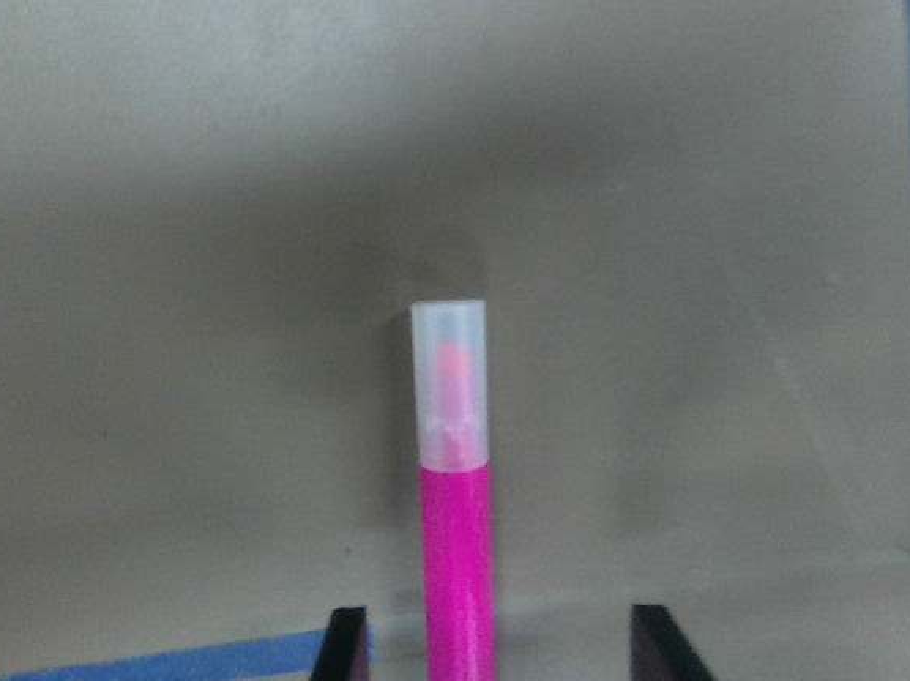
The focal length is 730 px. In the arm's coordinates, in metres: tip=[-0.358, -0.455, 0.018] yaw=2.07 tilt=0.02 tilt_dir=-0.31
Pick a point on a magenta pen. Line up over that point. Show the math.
Magenta pen: at (448, 330)
Going straight down, the gripper lands at: (493, 610)
Gap right in the picture ≈ -0.009 m
Gap up in the picture ≈ 0.069 m
Picture right, in the arm's axes = (cos(yaw), sin(yaw)) = (cos(2.07), sin(2.07)) = (-0.479, 0.878)
Picture up, in the arm's axes = (-sin(yaw), cos(yaw)) = (-0.878, -0.479)
Move = gap right × picture right + gap up × picture up = -0.009 × (-0.479, 0.878) + 0.069 × (-0.878, -0.479) = (-0.056, -0.041) m
Goal = tip + move = (-0.358, -0.455) + (-0.056, -0.041) = (-0.414, -0.496) m
Distance to move = √((-0.056)² + (-0.041)²) = 0.069 m
Lined up before moving (within 0.02 m)? 0.069 ≥ 0.02, so no
